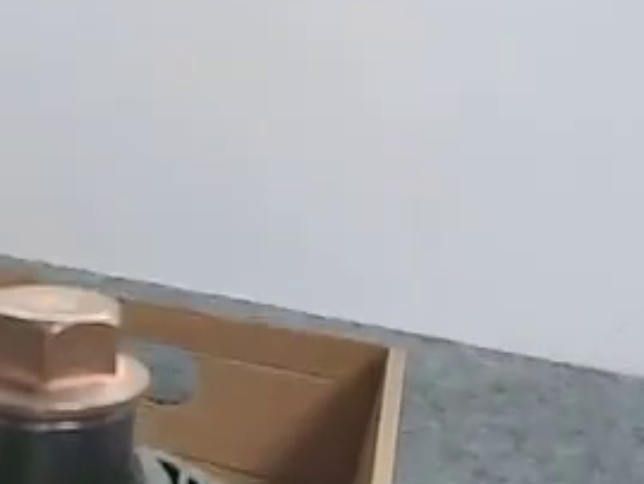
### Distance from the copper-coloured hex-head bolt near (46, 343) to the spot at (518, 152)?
Measured point to point, the spot at (518, 152) and the copper-coloured hex-head bolt near (46, 343) are 15.7 inches apart.

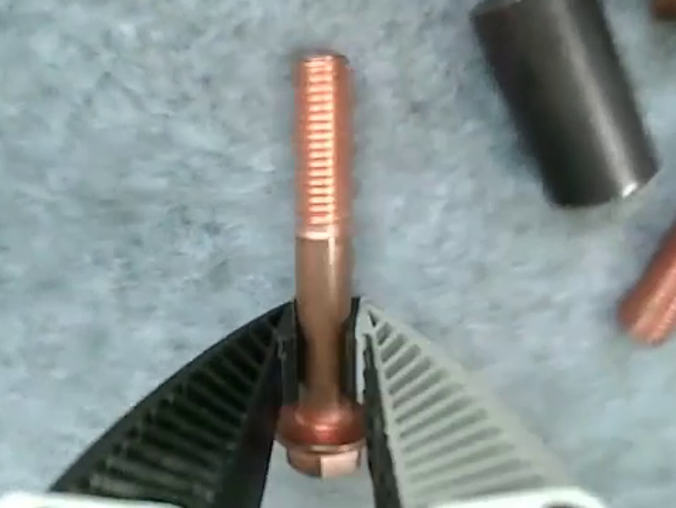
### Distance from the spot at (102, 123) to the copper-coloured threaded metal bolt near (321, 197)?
Measured point to point, the copper-coloured threaded metal bolt near (321, 197) and the spot at (102, 123) are 1.6 inches apart.

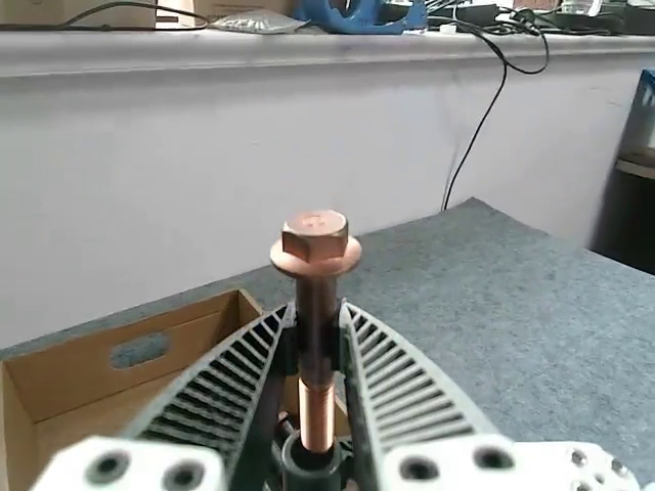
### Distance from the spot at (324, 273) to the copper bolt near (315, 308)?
Measured point to point, the copper bolt near (315, 308) and the spot at (324, 273) are 0.5 inches apart.

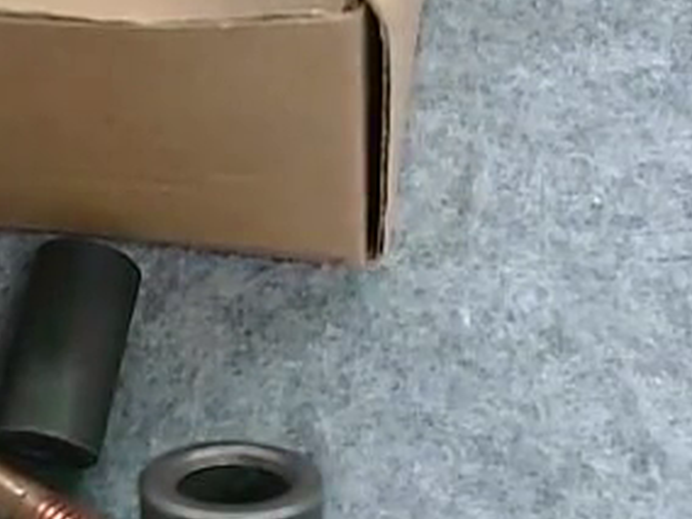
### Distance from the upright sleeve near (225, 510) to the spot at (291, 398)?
Measured point to point, the spot at (291, 398) and the upright sleeve near (225, 510) are 3.1 inches apart.

